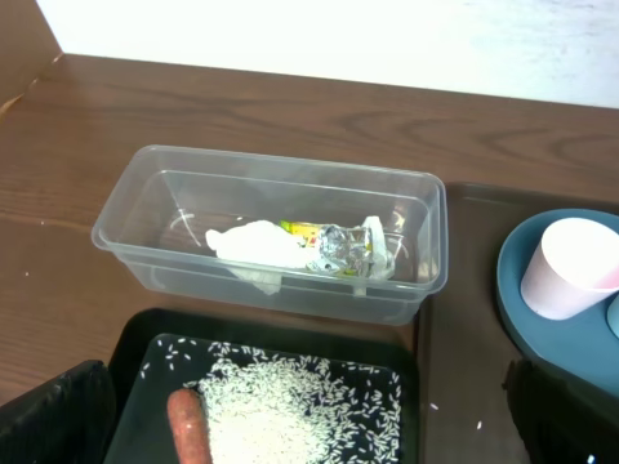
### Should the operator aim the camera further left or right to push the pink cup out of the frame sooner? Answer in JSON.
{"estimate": "left"}

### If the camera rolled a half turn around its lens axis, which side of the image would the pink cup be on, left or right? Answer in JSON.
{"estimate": "left"}

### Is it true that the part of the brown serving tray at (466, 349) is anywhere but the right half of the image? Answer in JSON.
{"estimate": "no"}

